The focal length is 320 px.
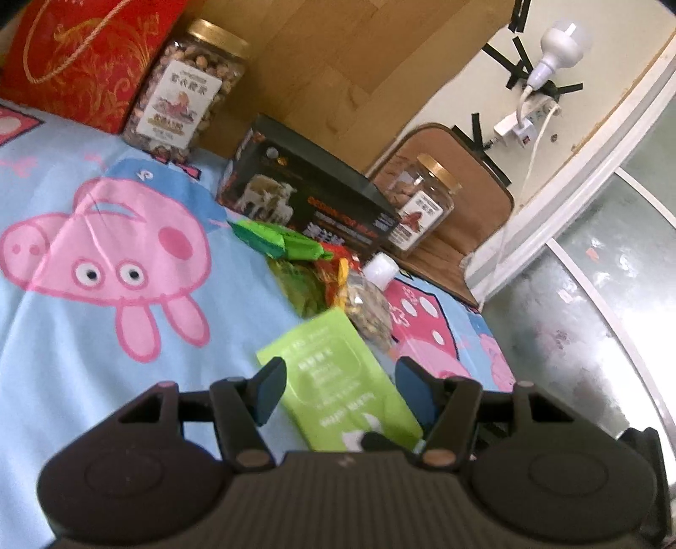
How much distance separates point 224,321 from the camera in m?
0.20

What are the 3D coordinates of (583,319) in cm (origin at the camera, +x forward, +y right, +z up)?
(54.1, 51.7, -6.2)

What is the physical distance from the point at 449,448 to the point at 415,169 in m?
0.48

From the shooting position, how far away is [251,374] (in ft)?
0.62

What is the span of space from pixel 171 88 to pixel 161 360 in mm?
262

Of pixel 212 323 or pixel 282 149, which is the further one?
pixel 282 149

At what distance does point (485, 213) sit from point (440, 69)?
355 millimetres

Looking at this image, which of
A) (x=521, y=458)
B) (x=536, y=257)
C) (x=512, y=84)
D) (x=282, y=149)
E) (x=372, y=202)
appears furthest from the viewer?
(x=536, y=257)

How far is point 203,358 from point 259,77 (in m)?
0.40

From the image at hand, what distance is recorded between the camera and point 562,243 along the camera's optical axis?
0.62 metres

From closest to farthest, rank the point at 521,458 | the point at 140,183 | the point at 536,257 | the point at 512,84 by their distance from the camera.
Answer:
the point at 521,458 < the point at 140,183 < the point at 512,84 < the point at 536,257

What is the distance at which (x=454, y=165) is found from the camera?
0.54 metres

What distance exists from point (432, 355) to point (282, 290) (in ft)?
0.67

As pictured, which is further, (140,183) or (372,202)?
(372,202)

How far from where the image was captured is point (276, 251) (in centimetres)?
25.2

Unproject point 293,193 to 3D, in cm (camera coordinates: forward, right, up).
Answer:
(30.9, -5.4, 9.9)

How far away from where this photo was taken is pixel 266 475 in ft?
0.17

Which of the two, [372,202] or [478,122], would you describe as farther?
[478,122]

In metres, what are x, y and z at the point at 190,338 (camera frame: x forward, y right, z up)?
(0.175, -0.095, -0.029)

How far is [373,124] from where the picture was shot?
46.9 centimetres

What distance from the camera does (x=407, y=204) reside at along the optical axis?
18.53 inches

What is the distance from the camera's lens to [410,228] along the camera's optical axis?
497 millimetres

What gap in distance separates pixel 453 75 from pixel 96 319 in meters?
0.57
